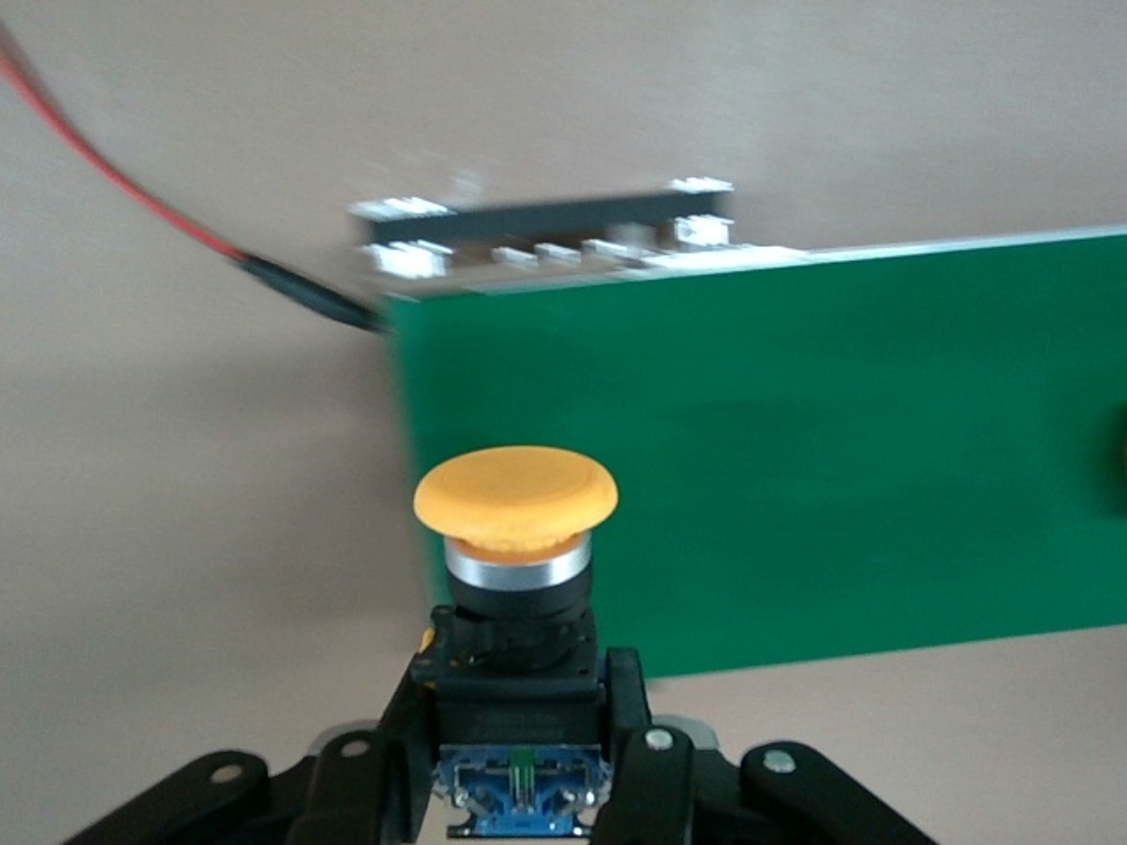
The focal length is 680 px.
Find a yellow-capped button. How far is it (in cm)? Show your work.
Pixel: (511, 500)
Opposite edges: (414, 500), (617, 500)
Size in pixels = 617 − 414 = 203 px
Real size ≈ 4.2 cm
Distance = focal length × real size / size in pixels = 680 × 4.2 / 203 = 14.1 cm
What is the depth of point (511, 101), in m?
0.261
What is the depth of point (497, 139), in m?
0.265
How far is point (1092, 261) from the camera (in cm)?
21.9
